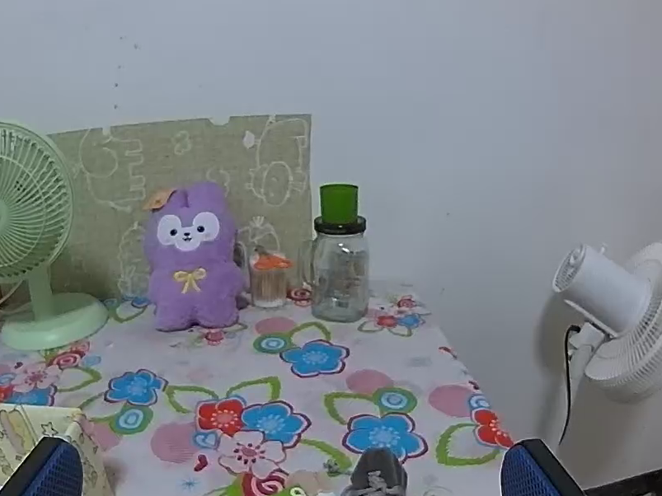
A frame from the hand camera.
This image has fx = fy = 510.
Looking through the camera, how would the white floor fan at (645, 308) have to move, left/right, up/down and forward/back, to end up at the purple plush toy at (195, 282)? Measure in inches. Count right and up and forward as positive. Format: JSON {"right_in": -27.7, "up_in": 1.5, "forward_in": 0.9}
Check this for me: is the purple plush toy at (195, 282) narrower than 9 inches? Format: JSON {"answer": true}
